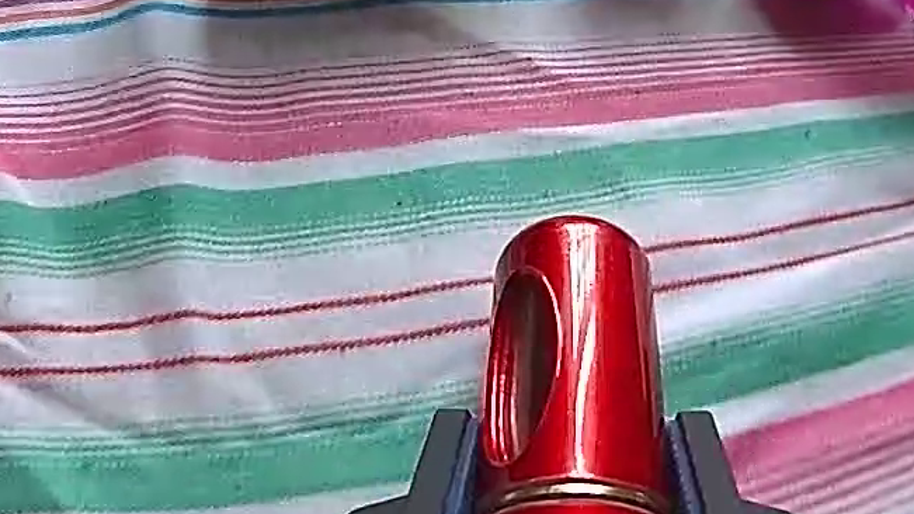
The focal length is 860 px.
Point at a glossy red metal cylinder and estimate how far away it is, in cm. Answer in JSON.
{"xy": [570, 513], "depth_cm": 9.7}
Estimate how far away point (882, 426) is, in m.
0.147
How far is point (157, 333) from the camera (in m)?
0.126
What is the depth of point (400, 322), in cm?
13.9
